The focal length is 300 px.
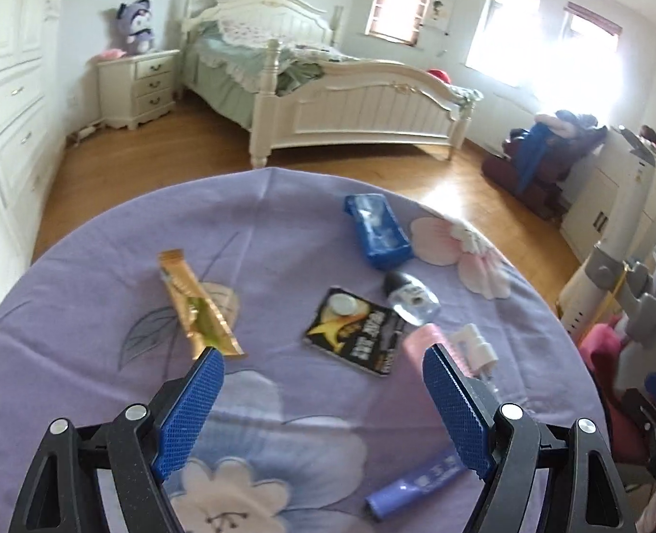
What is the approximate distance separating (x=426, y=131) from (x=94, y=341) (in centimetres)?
232.4

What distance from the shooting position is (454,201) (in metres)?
1.730

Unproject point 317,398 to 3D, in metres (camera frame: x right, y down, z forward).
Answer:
(-0.006, 0.078, 0.165)

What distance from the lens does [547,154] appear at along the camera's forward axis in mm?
1793

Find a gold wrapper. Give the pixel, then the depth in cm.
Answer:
[198,306], 18.3 cm

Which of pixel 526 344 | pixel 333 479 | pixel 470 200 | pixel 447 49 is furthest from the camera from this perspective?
pixel 447 49

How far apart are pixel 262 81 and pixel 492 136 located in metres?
2.757

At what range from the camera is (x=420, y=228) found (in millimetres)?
300

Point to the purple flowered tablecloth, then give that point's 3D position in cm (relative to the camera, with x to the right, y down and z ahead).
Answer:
(92,302), at (-17.3, 2.5, 16.7)

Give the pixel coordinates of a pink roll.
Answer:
(419,345)

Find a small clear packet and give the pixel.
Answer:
[412, 299]

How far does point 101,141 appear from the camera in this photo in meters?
1.578

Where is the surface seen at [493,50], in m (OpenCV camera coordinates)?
(1.939, -2.526, 2.386)

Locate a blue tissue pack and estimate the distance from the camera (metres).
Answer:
[376, 229], 0.276 metres

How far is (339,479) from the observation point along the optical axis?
13.1cm

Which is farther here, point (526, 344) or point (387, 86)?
point (387, 86)

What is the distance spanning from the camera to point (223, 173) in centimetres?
141.7

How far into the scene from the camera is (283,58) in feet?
3.700

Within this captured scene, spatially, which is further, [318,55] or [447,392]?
[318,55]

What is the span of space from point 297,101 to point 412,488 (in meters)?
1.494

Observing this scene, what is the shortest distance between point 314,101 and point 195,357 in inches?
58.01

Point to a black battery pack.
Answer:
(357, 335)

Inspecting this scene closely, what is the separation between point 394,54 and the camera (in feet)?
9.954
